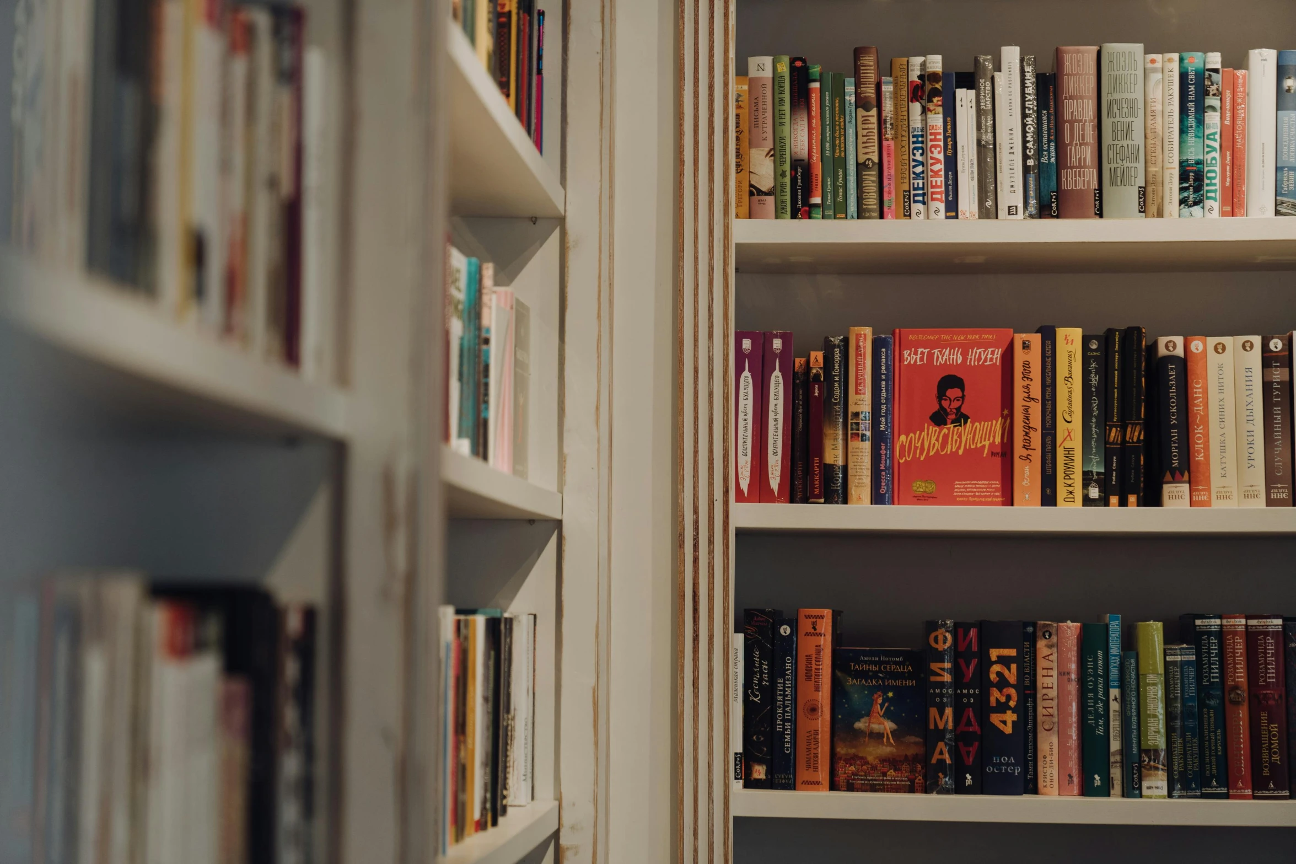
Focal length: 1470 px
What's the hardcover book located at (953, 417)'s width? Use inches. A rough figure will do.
5 inches
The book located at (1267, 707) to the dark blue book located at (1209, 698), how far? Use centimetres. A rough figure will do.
6 centimetres
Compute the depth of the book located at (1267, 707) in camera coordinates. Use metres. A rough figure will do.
1.71 metres
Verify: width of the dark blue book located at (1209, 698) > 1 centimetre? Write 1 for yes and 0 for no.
1
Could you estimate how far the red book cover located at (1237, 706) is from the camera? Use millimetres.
1718 millimetres
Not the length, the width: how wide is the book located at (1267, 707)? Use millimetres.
42 millimetres
